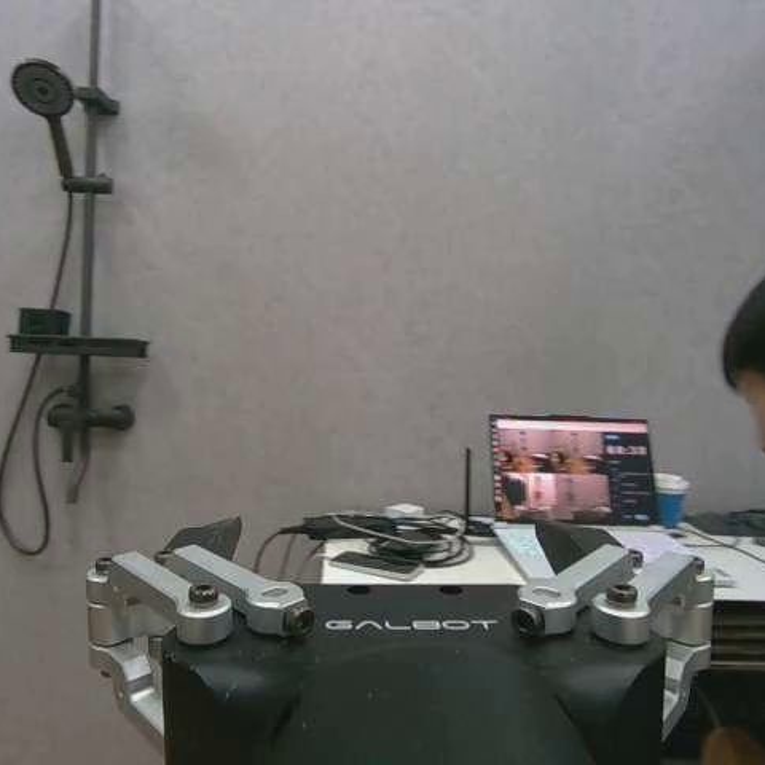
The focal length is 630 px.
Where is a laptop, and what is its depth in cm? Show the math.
Pixel: (563, 469)
Endpoints: (493, 468), (653, 471)
Apparent size = √((653 − 493)² + (471 − 468)²) = 160 px
Physical size ≈ 34.1 cm
Depth = focal length × physical size / apparent size = 630 × 34.1 / 160 = 134.3 cm
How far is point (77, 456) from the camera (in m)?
1.468
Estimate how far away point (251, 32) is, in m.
1.459
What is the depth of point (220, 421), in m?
1.490
